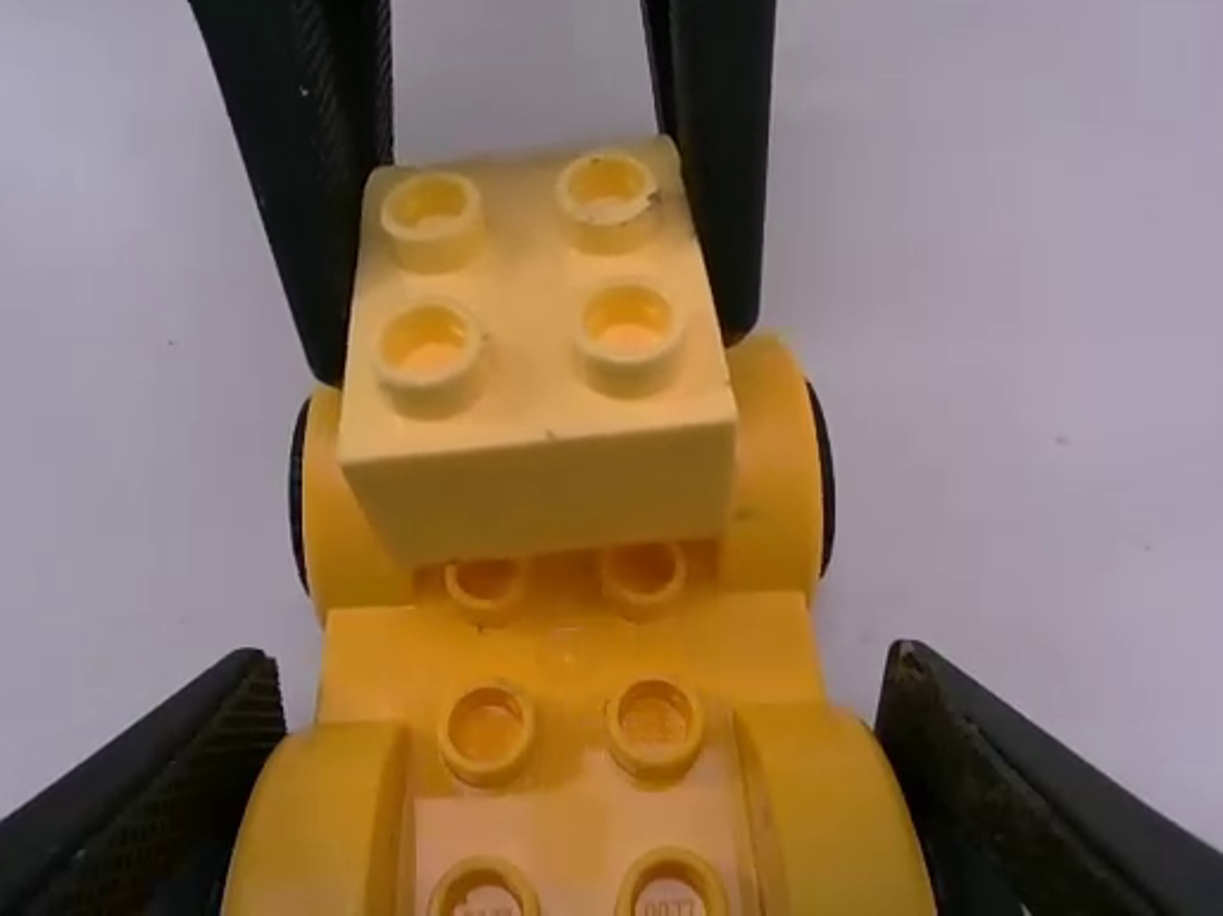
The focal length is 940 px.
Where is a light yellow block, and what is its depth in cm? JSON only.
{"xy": [538, 398], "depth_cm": 7.8}
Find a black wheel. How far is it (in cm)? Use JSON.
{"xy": [819, 427], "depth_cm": 10.7}
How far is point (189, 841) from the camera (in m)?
0.074
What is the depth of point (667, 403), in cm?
7.7
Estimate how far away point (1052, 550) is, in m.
0.125
